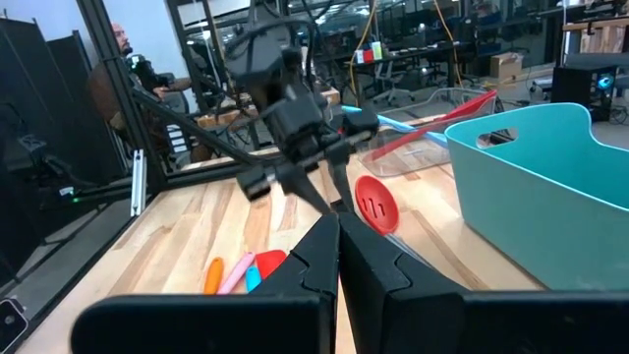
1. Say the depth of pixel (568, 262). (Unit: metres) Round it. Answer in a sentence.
The z-distance from the camera to pixel (568, 262) is 0.25 metres.
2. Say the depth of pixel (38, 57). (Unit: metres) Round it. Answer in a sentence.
The z-distance from the camera to pixel (38, 57) is 2.22 metres.
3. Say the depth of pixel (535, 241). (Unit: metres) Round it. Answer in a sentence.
The z-distance from the camera to pixel (535, 241) is 0.28 metres.
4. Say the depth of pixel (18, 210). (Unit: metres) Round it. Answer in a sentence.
The z-distance from the camera to pixel (18, 210) is 2.30 metres.
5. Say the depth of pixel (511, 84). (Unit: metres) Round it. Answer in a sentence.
The z-distance from the camera to pixel (511, 84) is 4.12 metres.
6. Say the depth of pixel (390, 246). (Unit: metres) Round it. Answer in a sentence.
The z-distance from the camera to pixel (390, 246) is 0.08 metres.
